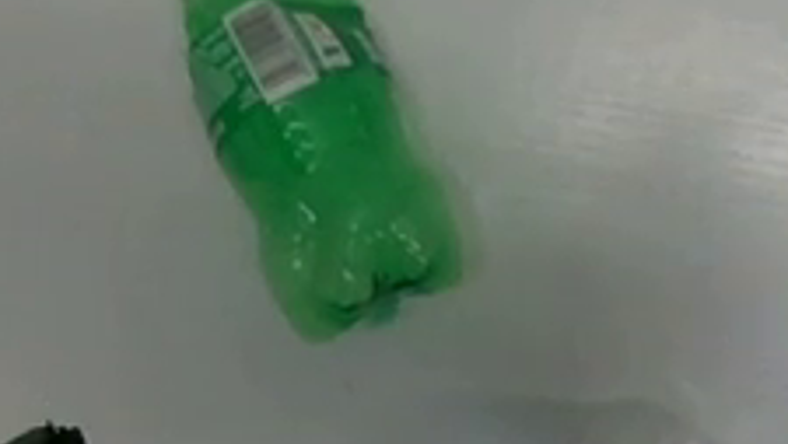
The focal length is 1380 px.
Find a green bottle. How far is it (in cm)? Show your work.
Location: (330, 176)
Edges: (204, 123), (380, 53)
Apparent size = √((380 − 204)² + (123 − 53)²) = 189 px
Physical size ≈ 5.7 cm
Distance = focal length × physical size / apparent size = 1380 × 5.7 / 189 = 41.6 cm
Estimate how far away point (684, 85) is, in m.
0.453
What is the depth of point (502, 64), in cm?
45.9
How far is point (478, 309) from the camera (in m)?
0.466
